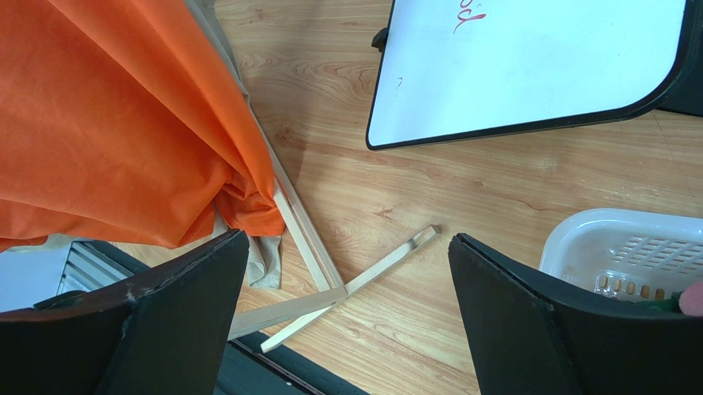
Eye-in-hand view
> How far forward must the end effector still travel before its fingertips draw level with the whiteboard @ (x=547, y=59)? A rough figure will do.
Approximately 12 centimetres
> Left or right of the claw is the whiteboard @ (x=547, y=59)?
Right
